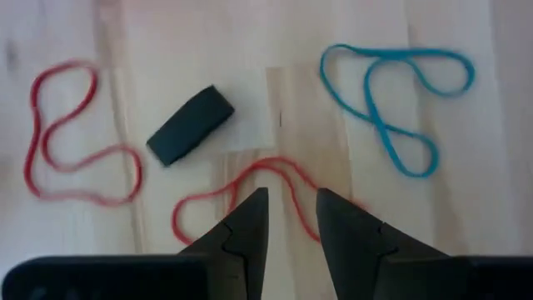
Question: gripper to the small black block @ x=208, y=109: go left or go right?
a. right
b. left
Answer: b

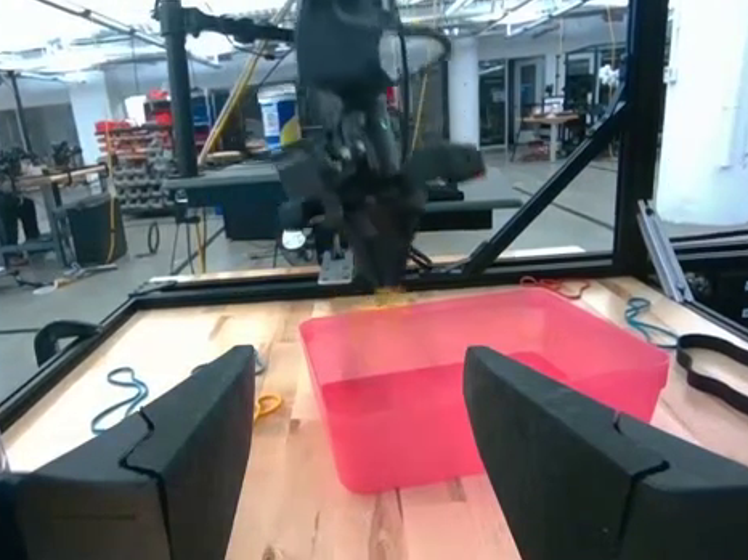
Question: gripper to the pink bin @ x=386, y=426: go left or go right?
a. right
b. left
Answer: a

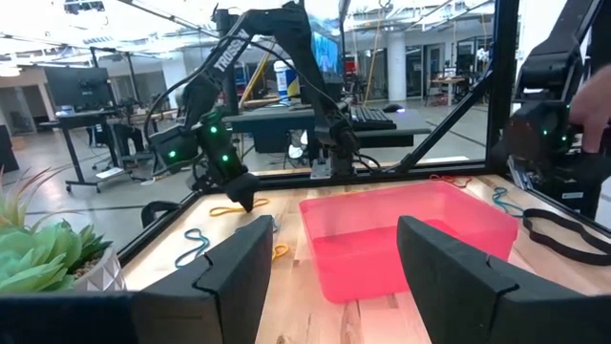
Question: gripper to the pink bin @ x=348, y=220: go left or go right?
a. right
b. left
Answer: a

